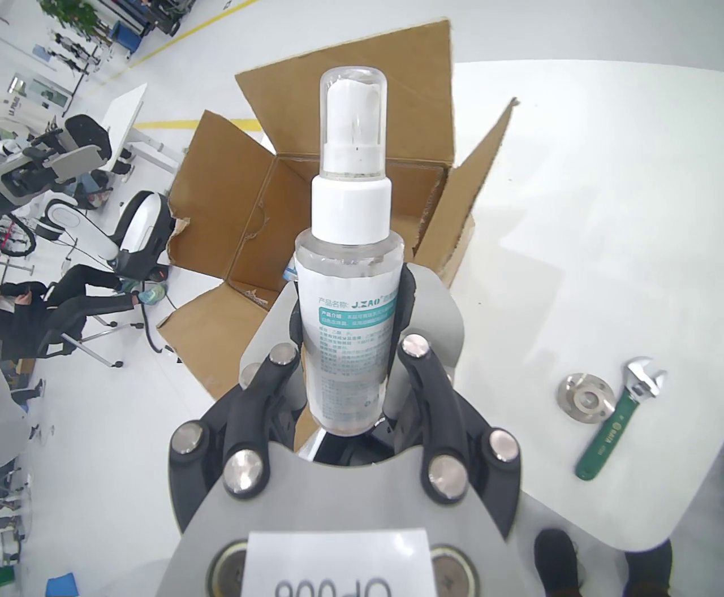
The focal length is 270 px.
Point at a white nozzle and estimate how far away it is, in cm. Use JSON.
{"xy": [353, 104], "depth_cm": 7.6}
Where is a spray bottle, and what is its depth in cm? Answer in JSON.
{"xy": [350, 258], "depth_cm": 8.7}
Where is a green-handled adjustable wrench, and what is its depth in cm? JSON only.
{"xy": [591, 467], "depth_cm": 27.8}
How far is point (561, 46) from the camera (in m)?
0.958
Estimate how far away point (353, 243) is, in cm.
9.0
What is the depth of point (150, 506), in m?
1.672
